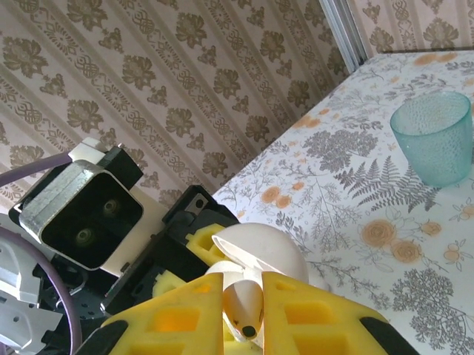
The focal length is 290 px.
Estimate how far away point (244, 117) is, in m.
0.72
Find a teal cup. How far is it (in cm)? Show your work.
Location: (432, 125)
Edge pixels: (431, 93), (431, 185)
Size in the image = 185 − 93 = 92 px
Real size ≈ 11.1 cm
Depth = focal length × real size ÷ size in the image = 290 × 11.1 ÷ 92 = 35.0 cm
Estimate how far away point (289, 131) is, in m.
0.67
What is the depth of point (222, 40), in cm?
63.7
